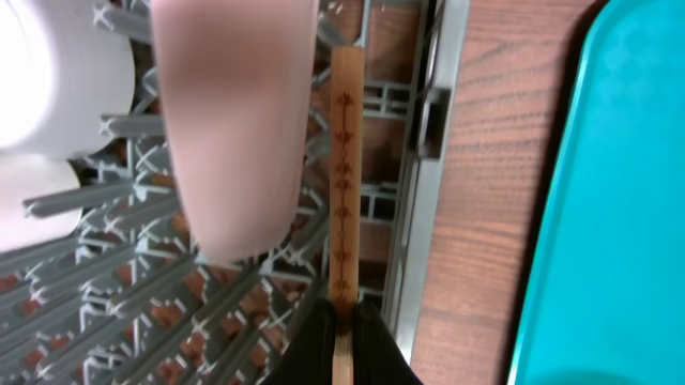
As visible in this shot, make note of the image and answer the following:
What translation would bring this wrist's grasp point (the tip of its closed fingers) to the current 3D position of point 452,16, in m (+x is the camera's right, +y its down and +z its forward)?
(0.042, -0.100, 0.035)

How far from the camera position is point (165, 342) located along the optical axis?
0.248 meters

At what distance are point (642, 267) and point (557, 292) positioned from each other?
55 mm

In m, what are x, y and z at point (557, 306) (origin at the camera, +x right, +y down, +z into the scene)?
(0.151, 0.080, 0.245)

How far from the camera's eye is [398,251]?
204 millimetres

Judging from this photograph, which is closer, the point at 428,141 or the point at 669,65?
the point at 428,141

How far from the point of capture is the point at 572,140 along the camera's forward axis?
0.221 meters

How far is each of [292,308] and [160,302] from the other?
0.118 metres

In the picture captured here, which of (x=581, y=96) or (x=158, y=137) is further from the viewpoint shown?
(x=158, y=137)

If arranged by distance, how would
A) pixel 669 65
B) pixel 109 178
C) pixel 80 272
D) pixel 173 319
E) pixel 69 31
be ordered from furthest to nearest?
pixel 173 319
pixel 109 178
pixel 80 272
pixel 669 65
pixel 69 31

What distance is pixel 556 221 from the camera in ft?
0.765

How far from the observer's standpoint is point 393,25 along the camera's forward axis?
0.220 m

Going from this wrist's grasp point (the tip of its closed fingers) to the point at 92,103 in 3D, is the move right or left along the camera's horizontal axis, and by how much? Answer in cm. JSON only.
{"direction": "left", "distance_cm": 14.3}

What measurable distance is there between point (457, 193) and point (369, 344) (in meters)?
0.193

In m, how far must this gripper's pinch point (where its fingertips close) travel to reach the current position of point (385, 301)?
0.143

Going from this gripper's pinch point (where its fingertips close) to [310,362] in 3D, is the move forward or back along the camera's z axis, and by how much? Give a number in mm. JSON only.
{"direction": "back", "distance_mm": 33}

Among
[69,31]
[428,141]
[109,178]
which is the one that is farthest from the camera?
[109,178]

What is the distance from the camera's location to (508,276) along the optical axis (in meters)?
0.249

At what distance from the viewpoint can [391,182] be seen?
9.39 inches

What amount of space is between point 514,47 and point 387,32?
0.081 metres

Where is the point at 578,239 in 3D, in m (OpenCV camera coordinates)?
(0.159, 0.031, 0.234)

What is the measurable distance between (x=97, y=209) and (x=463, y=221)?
27.3 cm

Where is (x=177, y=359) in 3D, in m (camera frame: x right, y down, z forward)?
(-0.144, 0.143, 0.297)

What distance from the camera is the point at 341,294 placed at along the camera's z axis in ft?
0.298

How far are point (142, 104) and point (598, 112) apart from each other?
294mm

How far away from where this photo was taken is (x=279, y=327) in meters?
0.269
